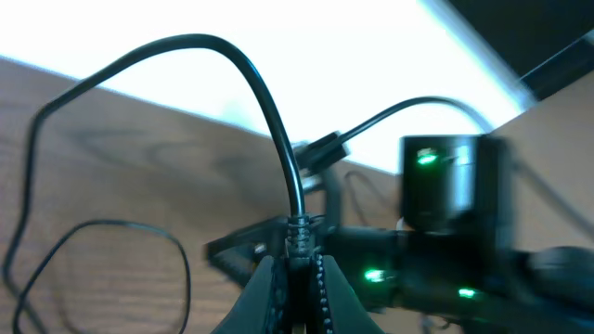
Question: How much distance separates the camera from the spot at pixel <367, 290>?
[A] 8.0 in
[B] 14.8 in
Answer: A

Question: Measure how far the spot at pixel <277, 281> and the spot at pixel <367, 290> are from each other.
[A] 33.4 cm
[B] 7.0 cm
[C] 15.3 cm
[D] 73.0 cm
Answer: C

